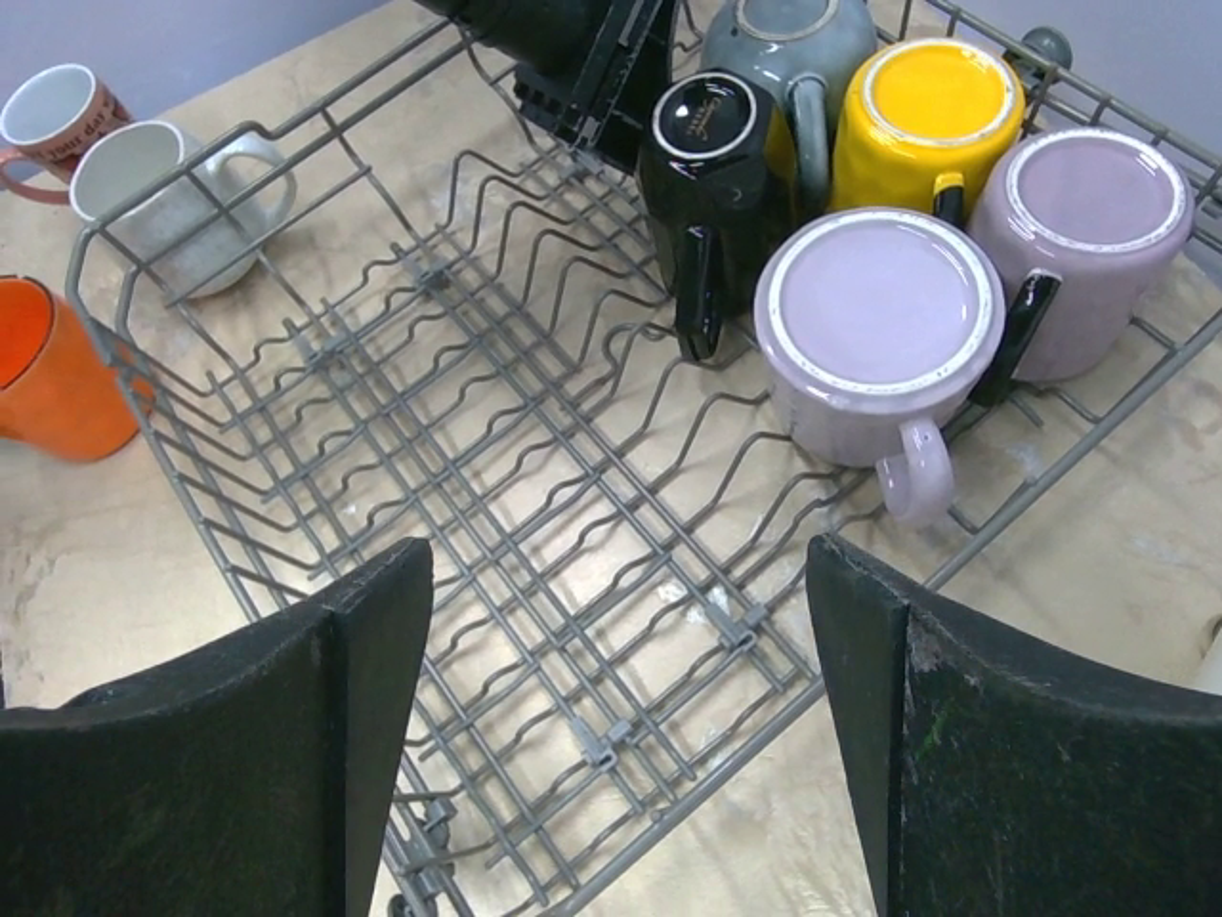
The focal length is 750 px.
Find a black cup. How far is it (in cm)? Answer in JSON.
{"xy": [718, 157], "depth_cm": 32.8}
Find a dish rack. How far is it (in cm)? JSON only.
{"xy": [443, 363], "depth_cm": 45.3}
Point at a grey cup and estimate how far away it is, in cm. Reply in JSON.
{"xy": [799, 48], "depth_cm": 37.5}
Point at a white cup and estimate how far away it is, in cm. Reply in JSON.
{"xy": [138, 153], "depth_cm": 46.9}
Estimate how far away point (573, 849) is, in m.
0.34
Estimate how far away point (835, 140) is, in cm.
38.4
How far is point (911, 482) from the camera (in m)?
0.31
